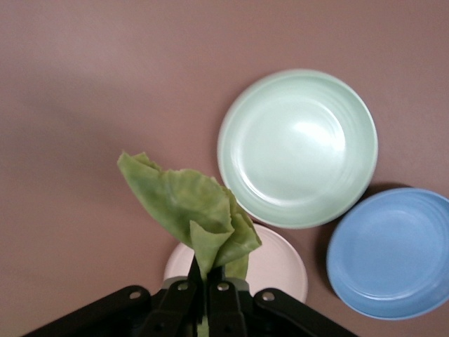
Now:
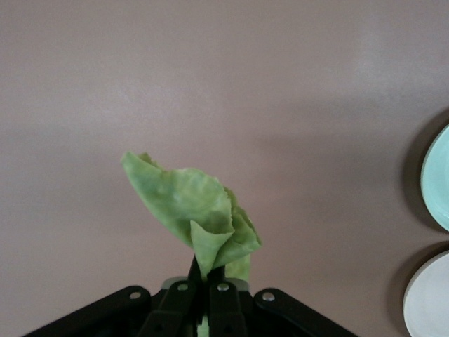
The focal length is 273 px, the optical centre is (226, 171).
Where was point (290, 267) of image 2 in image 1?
[72, 184]
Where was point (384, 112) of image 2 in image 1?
[215, 49]
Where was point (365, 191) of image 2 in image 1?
[173, 128]
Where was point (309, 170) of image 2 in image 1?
[120, 80]
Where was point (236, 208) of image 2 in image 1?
moved
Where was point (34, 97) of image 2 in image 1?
out of view
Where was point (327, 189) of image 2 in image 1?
[134, 110]
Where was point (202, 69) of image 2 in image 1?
out of view
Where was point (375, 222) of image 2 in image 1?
[174, 168]
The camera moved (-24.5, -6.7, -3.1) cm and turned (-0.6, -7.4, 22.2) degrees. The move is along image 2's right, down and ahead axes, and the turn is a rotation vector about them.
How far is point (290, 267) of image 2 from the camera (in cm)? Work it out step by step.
Match in image 1: (72, 184)
Lens distortion: small
Without the rotation = (72, 184) rotated by (0.6, 7.4, -22.2) degrees = (129, 228)
Disparity in x = 129 − 290 = -161 px
Pixels from centre = 129 − 226 = -97 px
Depth = (focal length × move right − pixels from centre × move ahead) / disparity = (273 × (-24.5) − (-97) × (-3.1)) / (-161) = (-6688.5 − 300.7) / (-161) = -6989.2 / (-161) = 43.4 cm
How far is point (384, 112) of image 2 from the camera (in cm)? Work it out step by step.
Match in image 1: (215, 49)
Lens distortion: small
Without the rotation = (215, 49) rotated by (0.6, 7.4, -22.2) degrees = (204, 53)
Disparity in x = 204 − 384 = -180 px
Pixels from centre = 204 − 226 = -22 px
Depth = (focal length × move right − pixels from centre × move ahead) / disparity = (273 × (-24.5) − (-22) × (-3.1)) / (-180) = (-6688.5 − 68.2) / (-180) = -6756.7 / (-180) = 37.5 cm
